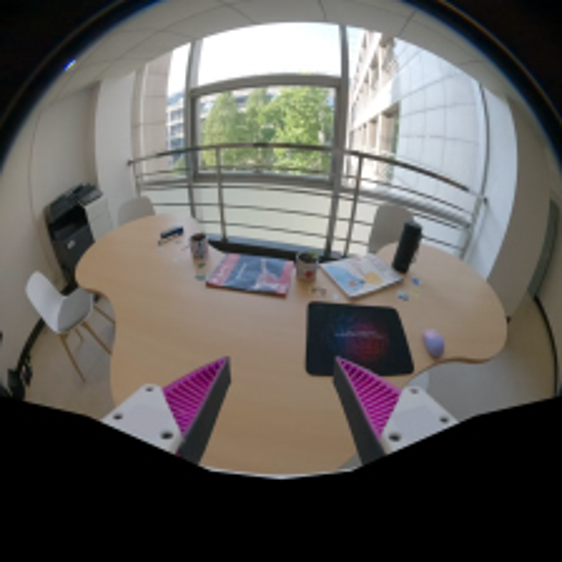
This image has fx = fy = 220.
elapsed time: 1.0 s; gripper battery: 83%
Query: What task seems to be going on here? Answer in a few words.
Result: Possibly tabletop handling; nothing gripped yet.
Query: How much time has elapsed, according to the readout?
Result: The elapsed time is 1.0 s.
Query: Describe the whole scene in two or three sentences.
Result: An open gripper with magenta ribbed pads faces a curvy light wooden table in a bright room. On the table are a dark mat, a mouse, magazines or booklets, a tall black cylinder and a few small containers. Behind it are pale chairs, a metal railing and a big window looking out on trees and buildings.
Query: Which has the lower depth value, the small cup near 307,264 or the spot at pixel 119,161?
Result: The small cup near 307,264 sits closer.
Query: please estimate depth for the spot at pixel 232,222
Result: The spot at pixel 232,222 sits about 225 cm away.
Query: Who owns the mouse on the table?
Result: The photo doesn't show who owns the mouse, so I can't tell.
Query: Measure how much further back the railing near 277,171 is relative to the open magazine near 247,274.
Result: 109 cm farther.
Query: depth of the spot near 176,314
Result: It's 61 cm away.
